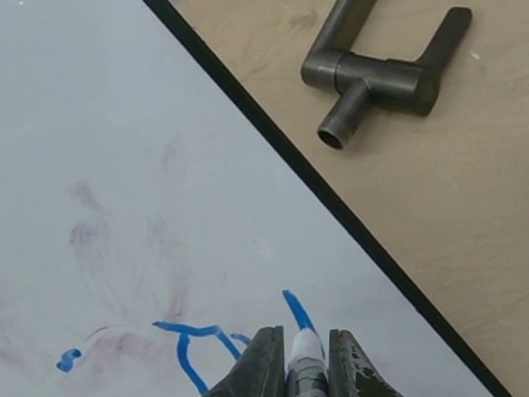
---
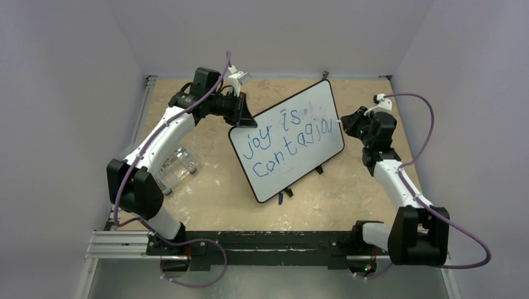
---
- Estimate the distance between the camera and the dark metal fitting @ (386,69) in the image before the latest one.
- About 0.353 m.
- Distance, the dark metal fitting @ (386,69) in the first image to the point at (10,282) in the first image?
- About 0.238 m.
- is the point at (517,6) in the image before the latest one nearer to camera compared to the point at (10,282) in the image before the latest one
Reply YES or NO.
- NO.
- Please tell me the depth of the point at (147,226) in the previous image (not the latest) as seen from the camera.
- About 0.197 m.
